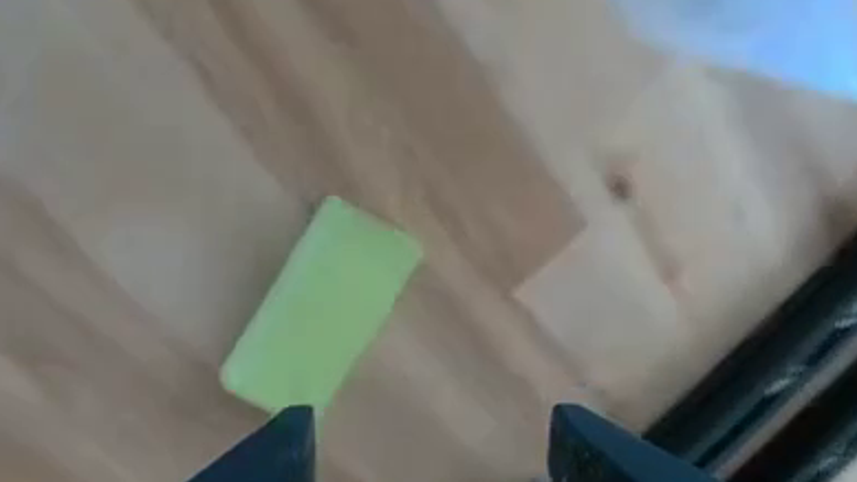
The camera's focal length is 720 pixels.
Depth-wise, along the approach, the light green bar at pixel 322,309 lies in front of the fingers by 9.1 cm.
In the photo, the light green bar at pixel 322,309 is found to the left of the gripper.
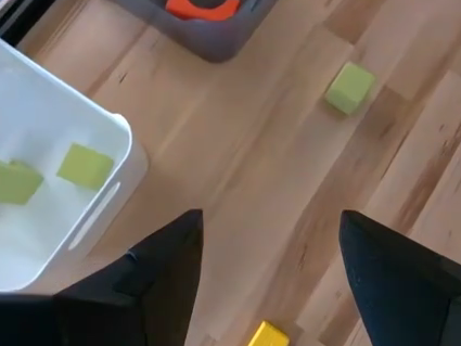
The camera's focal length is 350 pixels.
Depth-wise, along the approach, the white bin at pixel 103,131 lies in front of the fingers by 21.7 cm.
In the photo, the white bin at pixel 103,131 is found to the left of the gripper.
